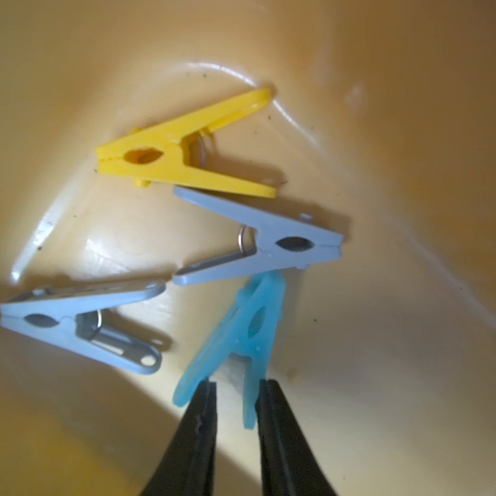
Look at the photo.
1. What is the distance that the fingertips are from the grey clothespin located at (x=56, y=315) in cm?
Approximately 7.0 cm.
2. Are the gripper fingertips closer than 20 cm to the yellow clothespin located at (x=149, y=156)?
Yep.
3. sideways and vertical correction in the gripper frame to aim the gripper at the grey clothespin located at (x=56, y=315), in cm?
6.4 cm to the left / 2.4 cm up.
